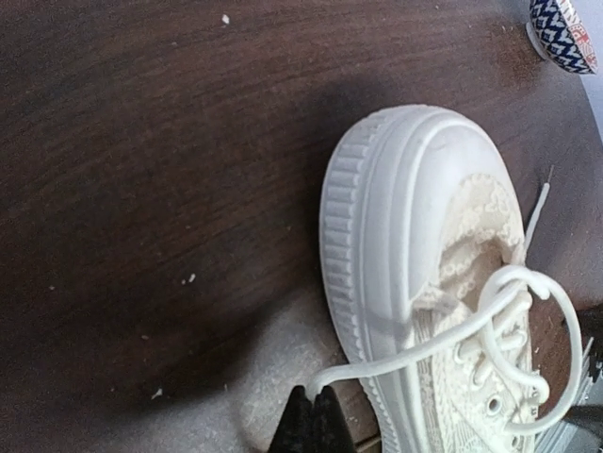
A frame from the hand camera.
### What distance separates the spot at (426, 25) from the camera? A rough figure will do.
around 7 inches

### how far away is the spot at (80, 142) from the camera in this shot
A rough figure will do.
around 4 inches

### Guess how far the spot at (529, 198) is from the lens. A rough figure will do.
around 8 inches

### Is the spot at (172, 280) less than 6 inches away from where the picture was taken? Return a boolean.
true

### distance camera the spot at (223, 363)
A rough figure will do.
around 4 inches

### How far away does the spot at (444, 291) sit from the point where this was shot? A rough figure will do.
around 4 inches

